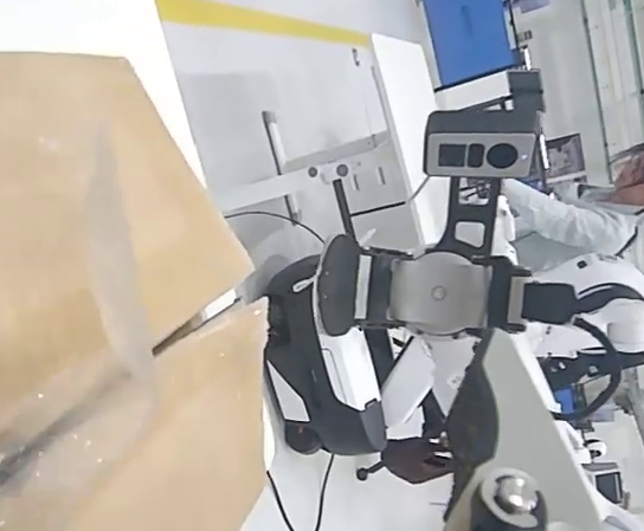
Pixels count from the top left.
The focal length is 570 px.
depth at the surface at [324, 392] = 1.888 m
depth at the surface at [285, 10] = 2.824 m
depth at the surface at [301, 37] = 2.965 m
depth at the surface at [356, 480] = 2.648 m
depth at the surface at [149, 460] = 0.211 m
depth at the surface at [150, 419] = 0.211 m
